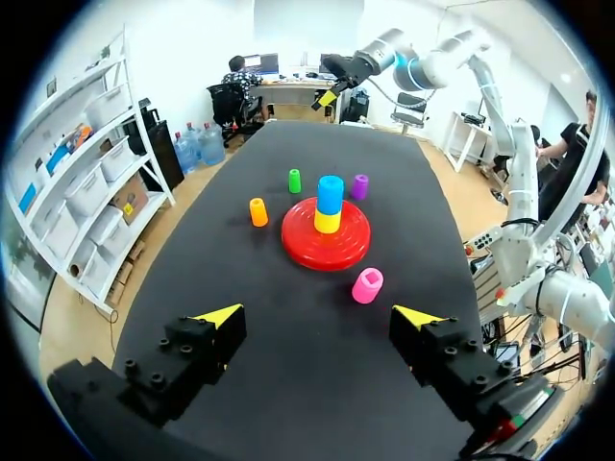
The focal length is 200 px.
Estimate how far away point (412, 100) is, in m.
1.516
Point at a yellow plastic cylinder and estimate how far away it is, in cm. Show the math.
Pixel: (325, 223)
Endpoints: (314, 221), (339, 223)
Span in pixels = sqrt((339 - 314)^2 + (223 - 221)^2) = 25 px
True span ≈ 4.4 cm
Depth = focal length * true span / span in pixels = 200 * 4.4 / 25 = 35.2 cm
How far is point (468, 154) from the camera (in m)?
2.134
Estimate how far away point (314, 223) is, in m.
0.371
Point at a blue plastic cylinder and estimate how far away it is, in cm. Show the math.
Pixel: (330, 196)
Endpoints: (329, 214), (331, 176)
Span in pixels = sqrt((331 - 329)^2 + (214 - 176)^2) = 38 px
True span ≈ 6.2 cm
Depth = focal length * true span / span in pixels = 200 * 6.2 / 38 = 32.6 cm
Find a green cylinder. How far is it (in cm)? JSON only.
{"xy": [293, 175], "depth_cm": 44.1}
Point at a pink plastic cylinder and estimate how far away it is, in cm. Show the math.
Pixel: (368, 283)
Endpoints: (356, 280), (378, 291)
Span in pixels = sqrt((378 - 356)^2 + (291 - 280)^2) = 25 px
True span ≈ 3.6 cm
Depth = focal length * true span / span in pixels = 200 * 3.6 / 25 = 28.8 cm
